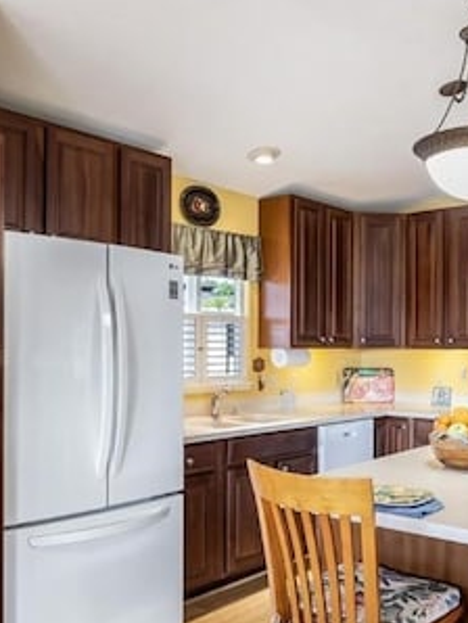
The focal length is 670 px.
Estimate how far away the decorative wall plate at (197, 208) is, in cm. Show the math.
Opposite edges: (179, 206), (221, 206)
Real size ~ 26.8 cm
Apparent size = 221 - 179 = 42 px
Distance = focal length * real size / apparent size = 670 * 26.8 / 42 = 427.5 cm
